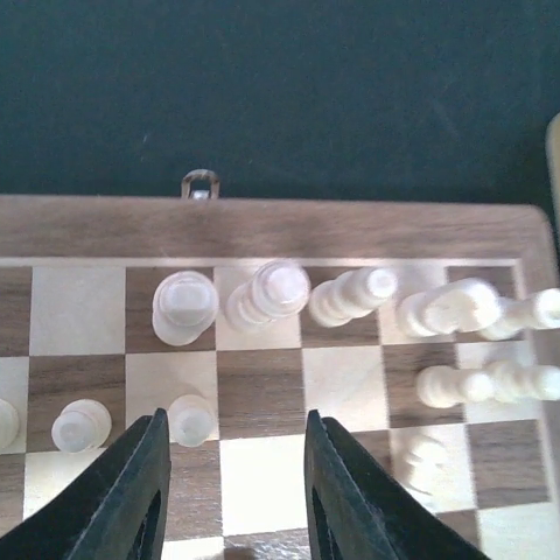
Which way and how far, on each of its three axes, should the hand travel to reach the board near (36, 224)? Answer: left by 7 centimeters, up by 2 centimeters, forward by 8 centimeters
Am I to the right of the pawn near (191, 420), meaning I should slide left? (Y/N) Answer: Y
